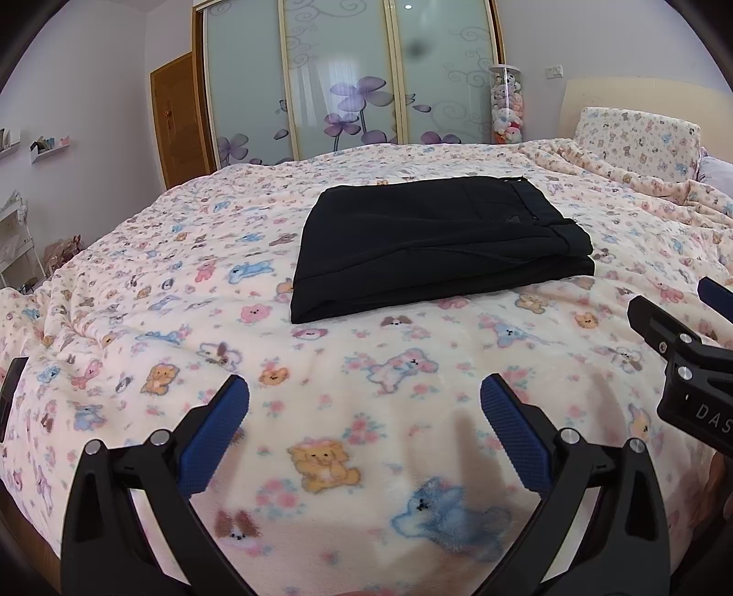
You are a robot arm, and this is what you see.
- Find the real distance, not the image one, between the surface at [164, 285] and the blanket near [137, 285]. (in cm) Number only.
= 7.9
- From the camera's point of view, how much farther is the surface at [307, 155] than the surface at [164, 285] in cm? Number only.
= 170.9
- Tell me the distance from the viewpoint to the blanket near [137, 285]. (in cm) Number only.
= 32.0
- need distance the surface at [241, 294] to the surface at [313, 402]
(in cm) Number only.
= 16.6
